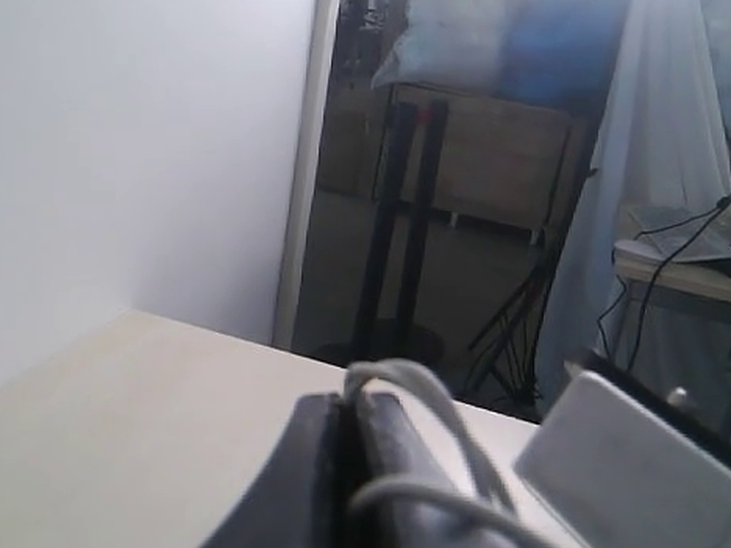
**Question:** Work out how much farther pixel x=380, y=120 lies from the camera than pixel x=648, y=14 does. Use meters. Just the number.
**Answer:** 1.70

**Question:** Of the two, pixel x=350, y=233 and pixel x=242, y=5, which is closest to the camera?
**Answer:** pixel x=242, y=5

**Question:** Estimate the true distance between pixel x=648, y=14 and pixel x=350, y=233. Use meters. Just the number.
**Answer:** 2.09

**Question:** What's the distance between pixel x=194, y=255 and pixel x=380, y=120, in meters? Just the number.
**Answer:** 2.77

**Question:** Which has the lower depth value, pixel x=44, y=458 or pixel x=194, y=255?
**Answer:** pixel x=44, y=458

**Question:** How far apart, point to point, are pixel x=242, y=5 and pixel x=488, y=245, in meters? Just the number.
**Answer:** 3.19

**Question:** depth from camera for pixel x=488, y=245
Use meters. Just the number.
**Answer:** 4.13

